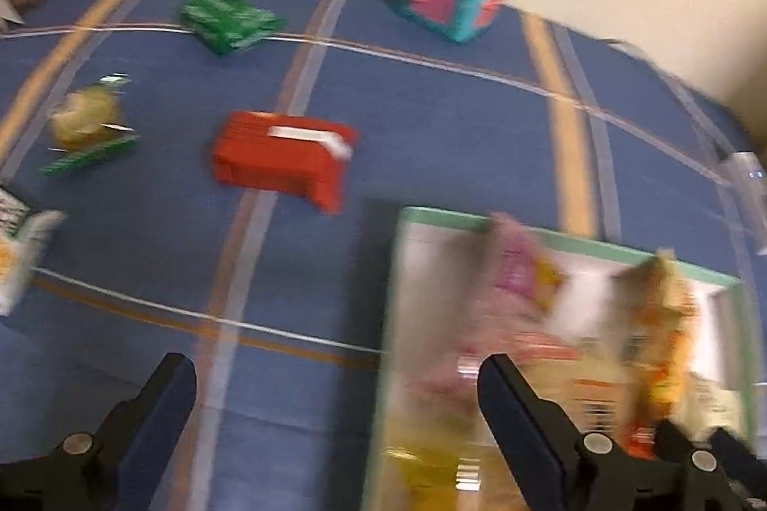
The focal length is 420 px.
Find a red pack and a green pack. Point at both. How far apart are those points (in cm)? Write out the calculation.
Red pack: at (262, 150), depth ≈ 22.8 cm
Green pack: at (228, 22), depth ≈ 27.7 cm
Offset in the image plane ≈ 12.4 cm
Depth offset = 27.7 - 22.8 = 4.9 cm
Straight-line distance = sqrt(offset in the image plane^2 + depth offset^2) = sqrt(12.4^2 + 4.9^2) = 13.3 cm
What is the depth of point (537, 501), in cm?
6.8
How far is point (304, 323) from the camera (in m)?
0.211
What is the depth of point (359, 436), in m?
0.188
